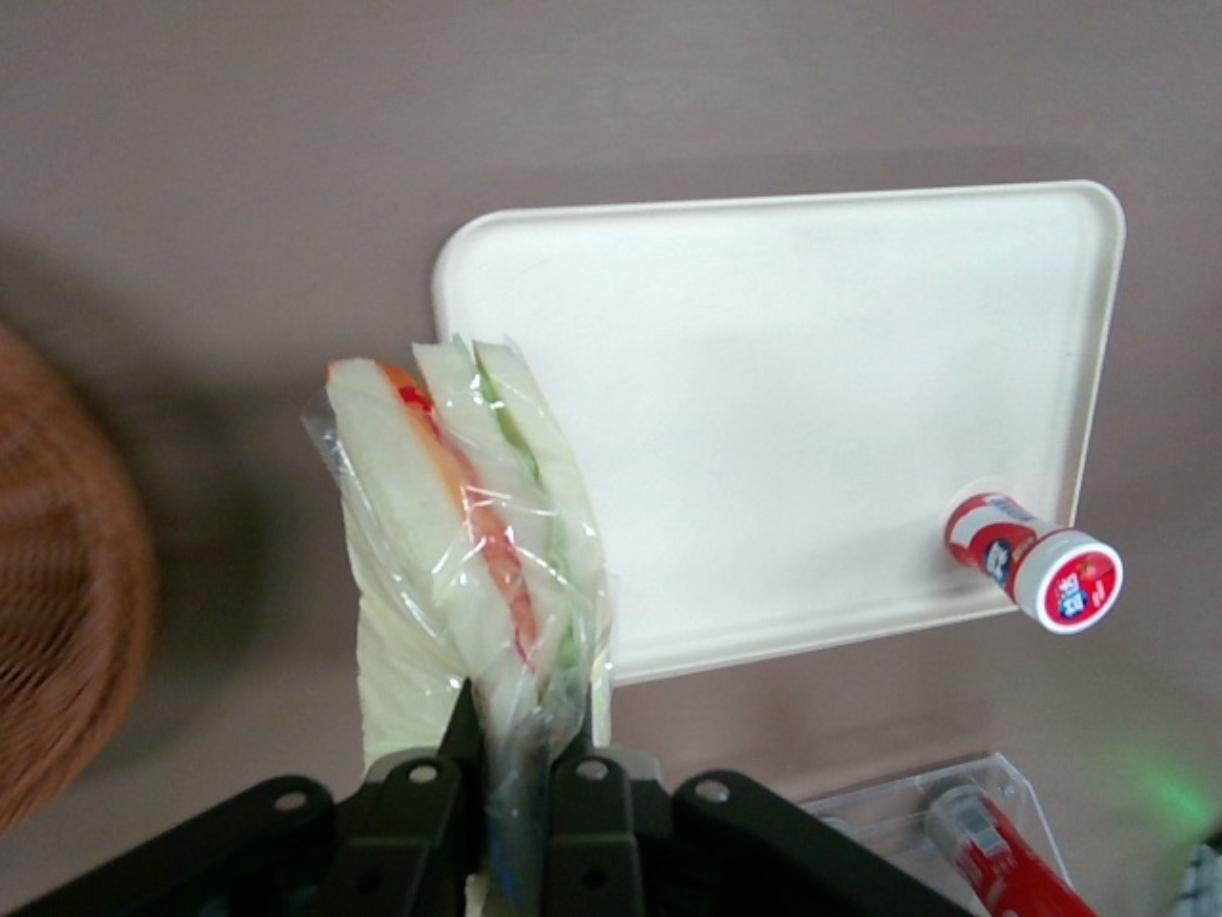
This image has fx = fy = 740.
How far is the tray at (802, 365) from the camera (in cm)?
44.6
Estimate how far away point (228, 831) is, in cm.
10.0
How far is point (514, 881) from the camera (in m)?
0.122
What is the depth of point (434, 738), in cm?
15.4
